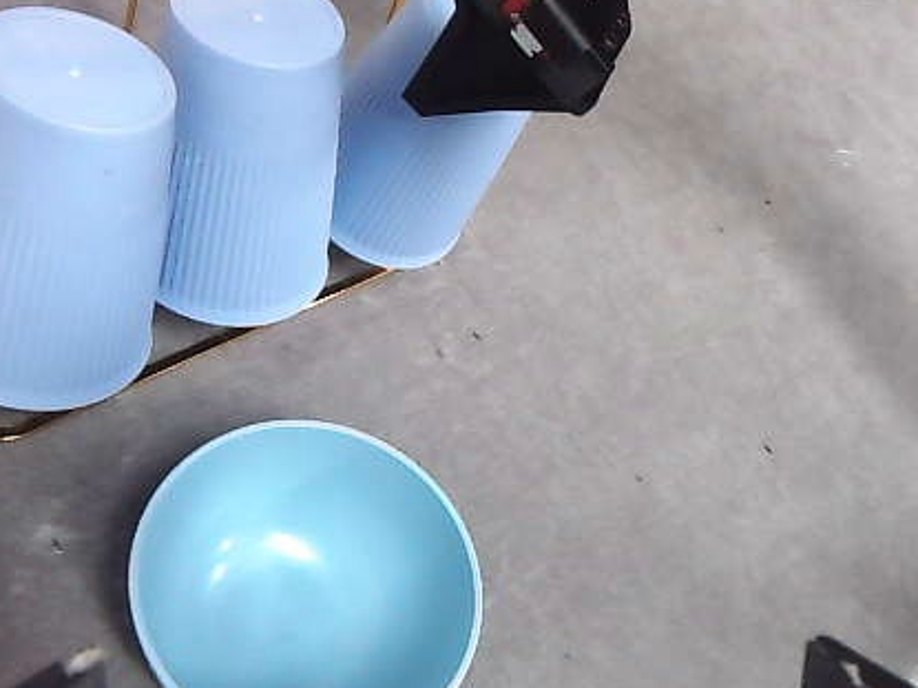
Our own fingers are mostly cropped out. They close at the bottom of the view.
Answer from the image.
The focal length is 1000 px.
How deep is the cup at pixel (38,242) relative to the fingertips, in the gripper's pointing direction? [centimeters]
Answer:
~19.0 centimeters
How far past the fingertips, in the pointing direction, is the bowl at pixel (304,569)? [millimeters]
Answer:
~236 millimeters
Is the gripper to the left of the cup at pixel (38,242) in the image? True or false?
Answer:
false
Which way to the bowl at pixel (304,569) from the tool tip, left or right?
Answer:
left
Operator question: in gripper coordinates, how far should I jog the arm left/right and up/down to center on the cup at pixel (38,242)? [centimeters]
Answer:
12.3 centimeters to the left, 2.0 centimeters up
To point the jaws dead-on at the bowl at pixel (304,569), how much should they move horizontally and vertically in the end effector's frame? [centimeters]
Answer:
5.9 centimeters to the left, 11.3 centimeters down
